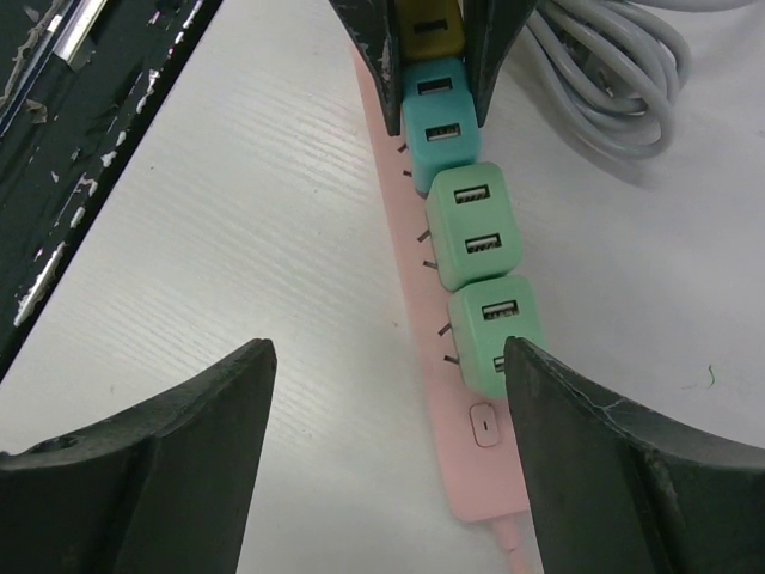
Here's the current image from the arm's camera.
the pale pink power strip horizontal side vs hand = Right
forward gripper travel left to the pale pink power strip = 20 millimetres
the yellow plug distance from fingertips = 119 millimetres
